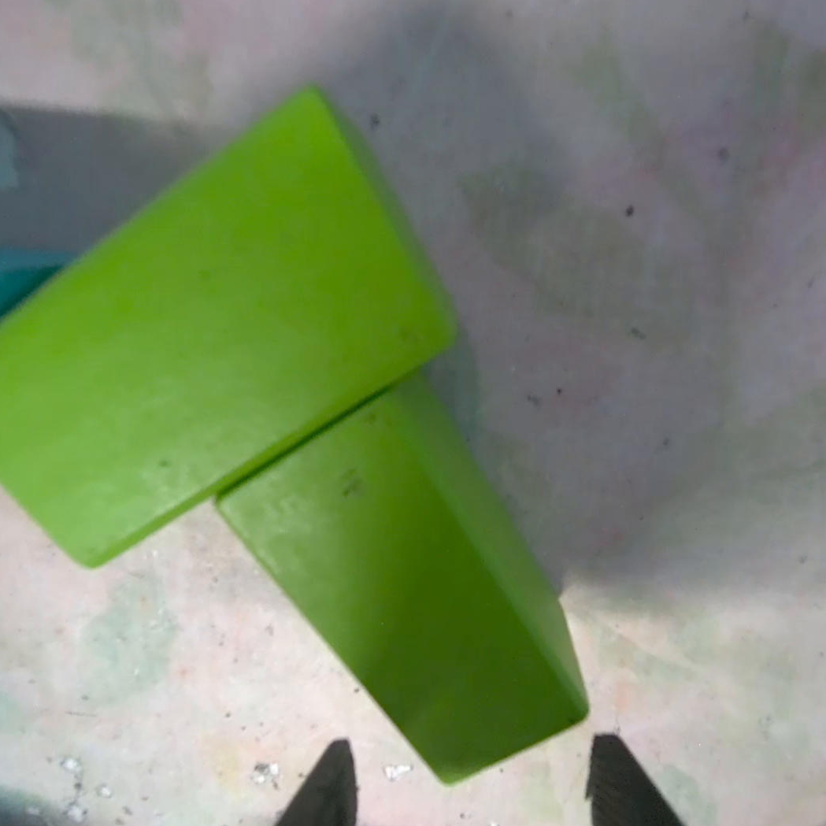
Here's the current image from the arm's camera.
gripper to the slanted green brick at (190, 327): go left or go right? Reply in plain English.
Left, as far as I can tell.
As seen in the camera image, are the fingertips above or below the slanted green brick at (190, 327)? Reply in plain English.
The fingertips appear below the slanted green brick at (190, 327) in the camera image.
